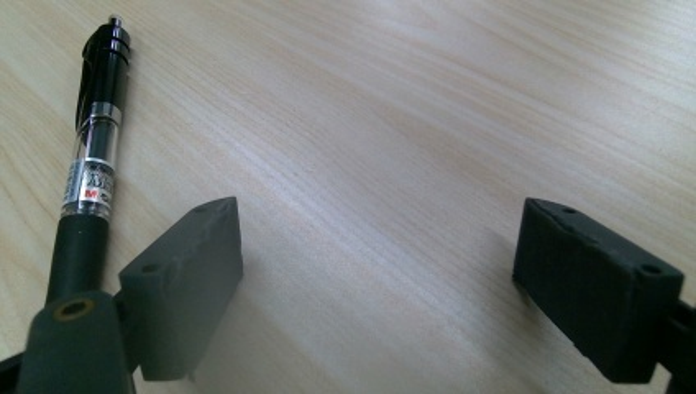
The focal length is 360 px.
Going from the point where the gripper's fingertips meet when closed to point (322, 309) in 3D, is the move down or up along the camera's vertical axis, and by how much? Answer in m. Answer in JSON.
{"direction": "down", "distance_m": 0.024}

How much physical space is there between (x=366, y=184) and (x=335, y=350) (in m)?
0.051

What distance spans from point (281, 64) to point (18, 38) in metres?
0.114

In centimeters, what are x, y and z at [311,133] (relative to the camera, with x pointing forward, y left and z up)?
(12.6, 1.3, 2.2)

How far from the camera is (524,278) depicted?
0.093m

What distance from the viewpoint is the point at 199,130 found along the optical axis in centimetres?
12.7

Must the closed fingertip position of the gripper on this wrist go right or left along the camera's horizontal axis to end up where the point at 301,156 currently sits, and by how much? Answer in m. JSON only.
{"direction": "left", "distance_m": 0.024}

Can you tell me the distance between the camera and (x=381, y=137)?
0.125 meters

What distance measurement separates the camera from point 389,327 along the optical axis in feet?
0.310

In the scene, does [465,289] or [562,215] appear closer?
[562,215]

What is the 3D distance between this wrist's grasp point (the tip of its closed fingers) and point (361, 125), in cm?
3.6

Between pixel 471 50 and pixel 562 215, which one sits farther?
pixel 471 50

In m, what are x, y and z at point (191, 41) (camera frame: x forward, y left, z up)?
(0.150, 0.066, 0.066)

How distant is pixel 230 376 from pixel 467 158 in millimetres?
96

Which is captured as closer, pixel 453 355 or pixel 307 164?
pixel 453 355

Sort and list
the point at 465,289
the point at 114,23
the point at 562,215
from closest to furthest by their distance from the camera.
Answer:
the point at 562,215 < the point at 465,289 < the point at 114,23

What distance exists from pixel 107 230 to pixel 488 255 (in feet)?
0.373

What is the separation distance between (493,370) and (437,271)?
0.091 ft

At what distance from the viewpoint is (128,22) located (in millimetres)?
157

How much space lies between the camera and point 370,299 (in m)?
0.098

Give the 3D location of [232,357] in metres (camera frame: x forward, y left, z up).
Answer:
(0.091, 0.029, -0.041)

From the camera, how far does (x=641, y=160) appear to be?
0.121 meters

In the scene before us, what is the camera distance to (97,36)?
0.138 metres

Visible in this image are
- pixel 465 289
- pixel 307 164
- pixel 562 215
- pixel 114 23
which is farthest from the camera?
pixel 114 23

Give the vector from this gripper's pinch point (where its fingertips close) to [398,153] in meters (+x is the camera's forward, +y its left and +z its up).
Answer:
(0.010, -0.008, 0.021)

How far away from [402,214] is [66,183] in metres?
0.104

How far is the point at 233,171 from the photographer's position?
11.9cm
